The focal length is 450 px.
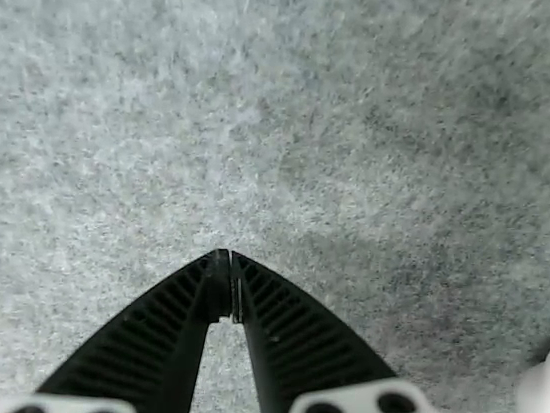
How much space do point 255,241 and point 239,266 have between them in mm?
33

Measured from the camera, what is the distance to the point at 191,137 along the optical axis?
0.134 metres

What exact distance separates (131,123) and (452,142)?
0.313 ft

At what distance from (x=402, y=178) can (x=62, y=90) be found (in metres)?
0.105

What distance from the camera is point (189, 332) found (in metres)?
0.102

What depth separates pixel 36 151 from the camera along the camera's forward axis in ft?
0.442

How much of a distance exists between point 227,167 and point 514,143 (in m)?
0.086

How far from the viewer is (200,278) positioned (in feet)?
0.392

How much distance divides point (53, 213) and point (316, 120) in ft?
0.296

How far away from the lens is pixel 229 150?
0.137 metres

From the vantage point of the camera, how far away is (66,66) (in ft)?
0.402

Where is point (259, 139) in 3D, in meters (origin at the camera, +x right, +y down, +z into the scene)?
(-0.005, -0.020, 0.136)

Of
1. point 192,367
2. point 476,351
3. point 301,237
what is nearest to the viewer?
point 192,367

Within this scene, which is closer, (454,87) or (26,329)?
(454,87)

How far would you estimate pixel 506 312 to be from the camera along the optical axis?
17.9 cm

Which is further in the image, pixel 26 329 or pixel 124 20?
pixel 26 329

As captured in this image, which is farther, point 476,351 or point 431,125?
point 476,351

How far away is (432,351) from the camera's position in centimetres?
19.0

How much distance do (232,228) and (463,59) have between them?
0.279 ft

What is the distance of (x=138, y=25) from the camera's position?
119 mm

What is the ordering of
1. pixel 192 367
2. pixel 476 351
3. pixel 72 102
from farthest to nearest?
pixel 476 351
pixel 72 102
pixel 192 367

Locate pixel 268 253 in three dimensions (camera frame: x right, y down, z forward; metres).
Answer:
(-0.002, 0.016, 0.159)

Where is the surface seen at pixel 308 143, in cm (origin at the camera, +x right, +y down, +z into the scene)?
(1.0, -1.9, 13.7)
